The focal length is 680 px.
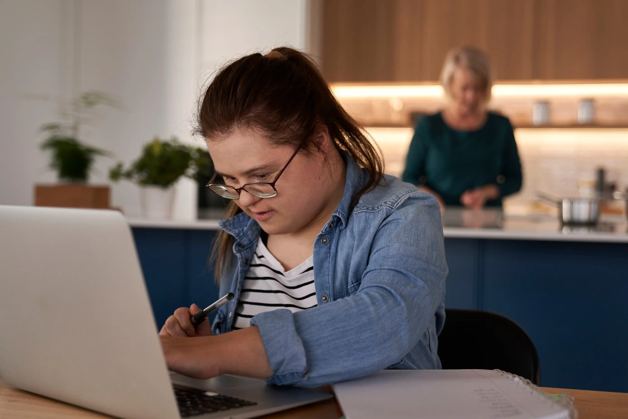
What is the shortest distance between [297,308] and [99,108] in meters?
4.02

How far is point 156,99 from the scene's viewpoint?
471cm

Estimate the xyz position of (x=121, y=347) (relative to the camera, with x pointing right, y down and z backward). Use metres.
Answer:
(-0.19, 0.13, -0.66)

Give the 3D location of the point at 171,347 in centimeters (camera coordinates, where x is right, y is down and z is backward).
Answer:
(-16, 15, -76)

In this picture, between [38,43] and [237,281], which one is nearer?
[237,281]

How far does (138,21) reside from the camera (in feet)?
15.5

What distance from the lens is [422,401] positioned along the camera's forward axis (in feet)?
2.40

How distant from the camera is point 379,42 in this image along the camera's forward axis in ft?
15.5

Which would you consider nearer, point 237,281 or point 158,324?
point 237,281

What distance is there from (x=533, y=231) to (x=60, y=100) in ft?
11.5

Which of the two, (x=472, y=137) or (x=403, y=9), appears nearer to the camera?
(x=472, y=137)

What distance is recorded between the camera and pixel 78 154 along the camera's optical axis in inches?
110

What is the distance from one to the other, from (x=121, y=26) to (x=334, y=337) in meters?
4.43

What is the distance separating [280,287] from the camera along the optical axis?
1.20 metres

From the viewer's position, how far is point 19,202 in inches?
171

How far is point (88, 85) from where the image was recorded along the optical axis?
15.8 ft

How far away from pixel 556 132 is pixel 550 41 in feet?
2.22

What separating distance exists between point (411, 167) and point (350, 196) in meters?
2.15

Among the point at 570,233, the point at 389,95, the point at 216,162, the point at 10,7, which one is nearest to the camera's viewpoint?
the point at 216,162

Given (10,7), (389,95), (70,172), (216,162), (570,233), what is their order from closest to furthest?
(216,162) < (570,233) < (70,172) < (10,7) < (389,95)

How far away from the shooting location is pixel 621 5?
4.29 metres

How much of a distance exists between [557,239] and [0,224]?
1932 mm

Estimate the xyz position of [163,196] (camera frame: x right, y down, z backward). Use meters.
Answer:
(-0.62, -0.05, -2.78)
